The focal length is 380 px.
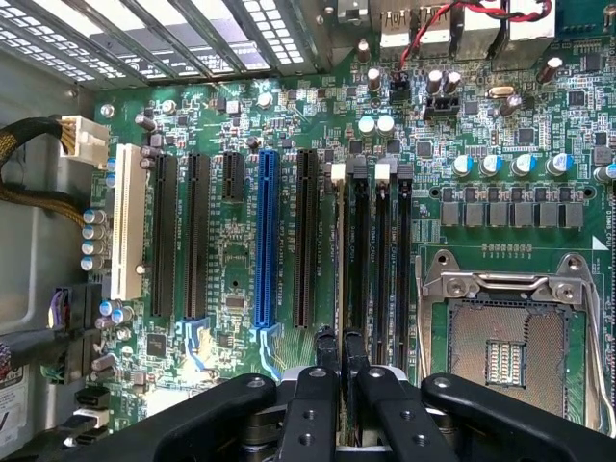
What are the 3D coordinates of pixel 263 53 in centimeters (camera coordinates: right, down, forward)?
(-2.1, -8.6, 17.9)

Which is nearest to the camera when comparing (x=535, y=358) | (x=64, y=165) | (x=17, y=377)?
(x=535, y=358)

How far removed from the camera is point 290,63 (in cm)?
18.8

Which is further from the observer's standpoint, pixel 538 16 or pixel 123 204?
pixel 123 204

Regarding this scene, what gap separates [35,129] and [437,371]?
21.8 centimetres

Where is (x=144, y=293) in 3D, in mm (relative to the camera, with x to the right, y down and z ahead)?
(-94, 33, 217)

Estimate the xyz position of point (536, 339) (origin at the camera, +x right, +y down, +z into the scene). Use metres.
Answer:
(0.104, 0.047, 0.170)

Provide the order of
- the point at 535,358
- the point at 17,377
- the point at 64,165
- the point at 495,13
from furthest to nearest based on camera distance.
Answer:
the point at 64,165
the point at 17,377
the point at 535,358
the point at 495,13

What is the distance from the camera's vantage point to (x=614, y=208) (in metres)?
0.166

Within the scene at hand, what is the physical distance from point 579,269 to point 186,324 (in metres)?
0.189

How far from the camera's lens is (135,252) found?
0.691ft

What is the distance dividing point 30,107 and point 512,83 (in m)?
0.245

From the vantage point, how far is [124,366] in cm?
22.0

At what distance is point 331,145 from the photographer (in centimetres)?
19.6

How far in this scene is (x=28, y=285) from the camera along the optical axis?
0.199 m

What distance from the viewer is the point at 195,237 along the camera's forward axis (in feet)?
0.670

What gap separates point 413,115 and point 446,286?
0.085 metres

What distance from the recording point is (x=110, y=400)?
22.1 centimetres

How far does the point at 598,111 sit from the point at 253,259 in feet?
0.584

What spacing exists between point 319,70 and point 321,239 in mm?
87

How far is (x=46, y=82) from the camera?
0.678 feet

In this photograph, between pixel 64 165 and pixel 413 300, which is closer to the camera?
pixel 413 300
